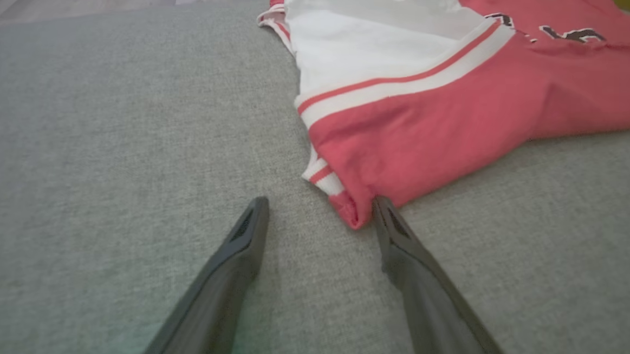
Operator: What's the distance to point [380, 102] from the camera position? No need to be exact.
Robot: Roughly 12 centimetres.
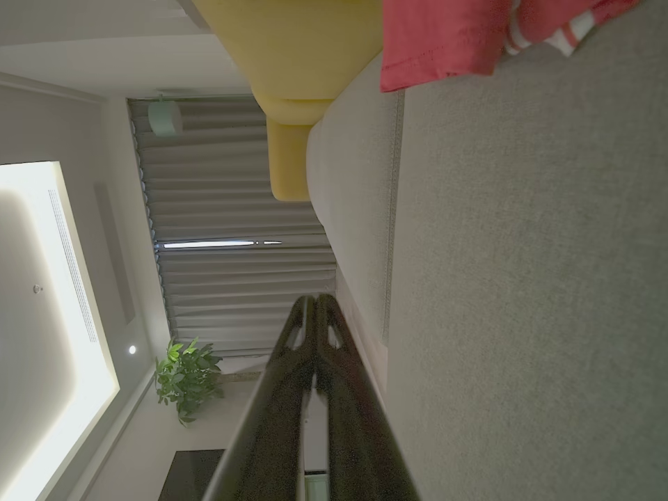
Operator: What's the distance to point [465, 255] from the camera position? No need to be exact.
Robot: Roughly 22 centimetres.
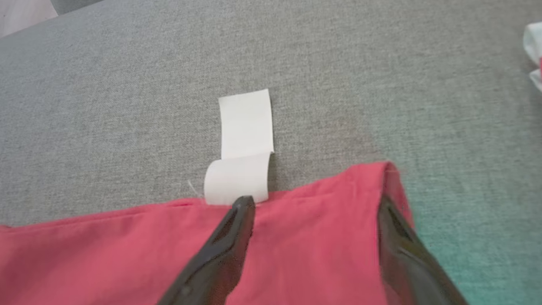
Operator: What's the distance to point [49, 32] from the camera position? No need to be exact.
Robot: Roughly 25 centimetres.
